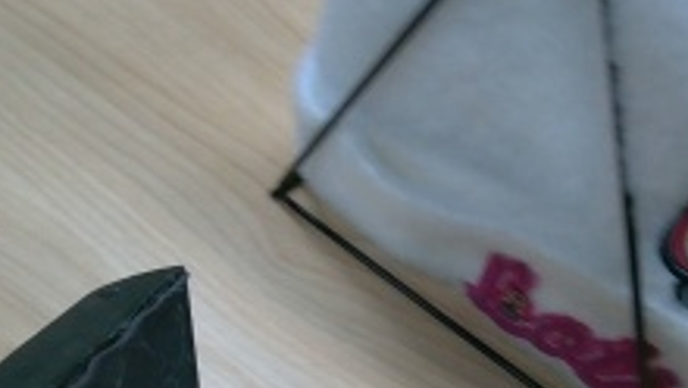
Looking at this photo, what's the depth of pixel (364, 352)? 10.2 inches
What's the difference between how far pixel (217, 61) is and how far pixel (489, 154) is from the camera? 6.4 inches
How far into the scene is pixel (605, 373), counting from the camera? 8.7 inches
Which one is closer up, pixel (273, 273) or pixel (495, 255)? pixel (495, 255)
How far is pixel (455, 107) from where the picture was taken? 8.1 inches
what's the real distance pixel (273, 273) to pixel (217, 61) 5.5 inches
